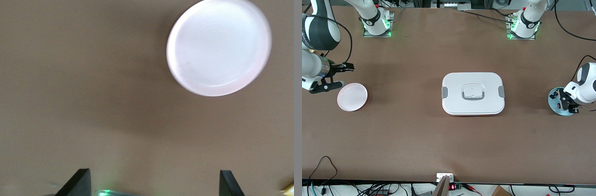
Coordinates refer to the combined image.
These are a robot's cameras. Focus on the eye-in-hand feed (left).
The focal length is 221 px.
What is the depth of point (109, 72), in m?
0.43
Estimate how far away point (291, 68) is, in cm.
43.7
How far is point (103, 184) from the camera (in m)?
0.59
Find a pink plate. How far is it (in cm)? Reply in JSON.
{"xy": [218, 46], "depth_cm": 41.1}
